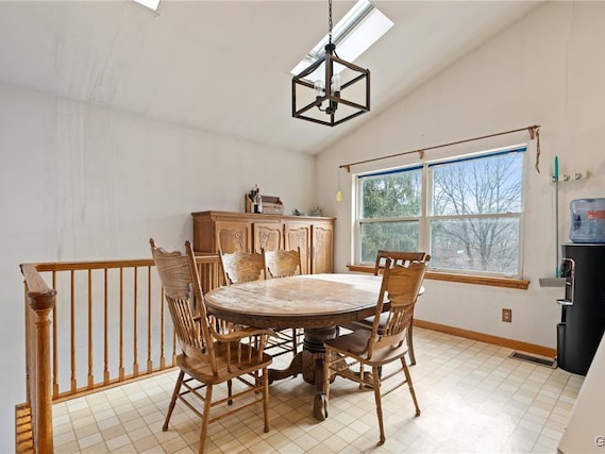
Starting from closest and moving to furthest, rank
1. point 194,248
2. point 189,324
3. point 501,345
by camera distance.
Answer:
point 189,324 → point 501,345 → point 194,248

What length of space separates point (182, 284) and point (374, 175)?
11.6 feet

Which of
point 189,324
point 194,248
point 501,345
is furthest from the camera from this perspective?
point 194,248

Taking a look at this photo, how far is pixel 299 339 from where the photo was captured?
125 inches

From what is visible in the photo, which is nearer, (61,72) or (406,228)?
(61,72)

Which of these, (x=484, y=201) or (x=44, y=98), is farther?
(x=484, y=201)

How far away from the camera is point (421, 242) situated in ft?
13.1

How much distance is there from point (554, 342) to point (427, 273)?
1291mm

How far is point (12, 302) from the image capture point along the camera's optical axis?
2.67 metres

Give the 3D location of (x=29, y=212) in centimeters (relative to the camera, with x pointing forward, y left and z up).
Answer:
(276, 248, 13)

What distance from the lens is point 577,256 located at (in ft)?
8.47

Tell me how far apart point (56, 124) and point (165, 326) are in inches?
93.5

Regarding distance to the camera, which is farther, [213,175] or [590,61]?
[213,175]

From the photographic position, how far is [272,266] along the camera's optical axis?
286 cm

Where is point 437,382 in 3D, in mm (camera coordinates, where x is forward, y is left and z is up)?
(2492, -1054, -1218)

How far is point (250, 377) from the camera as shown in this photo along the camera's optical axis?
2615 millimetres

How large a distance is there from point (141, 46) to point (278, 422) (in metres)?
3.08

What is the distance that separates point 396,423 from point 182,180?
326cm

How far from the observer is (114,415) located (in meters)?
1.99

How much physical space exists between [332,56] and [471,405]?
2.43 metres

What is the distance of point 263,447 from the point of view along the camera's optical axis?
68.0 inches

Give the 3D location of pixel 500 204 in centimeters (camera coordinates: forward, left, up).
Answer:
(341, -210, 24)

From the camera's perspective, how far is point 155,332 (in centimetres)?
350
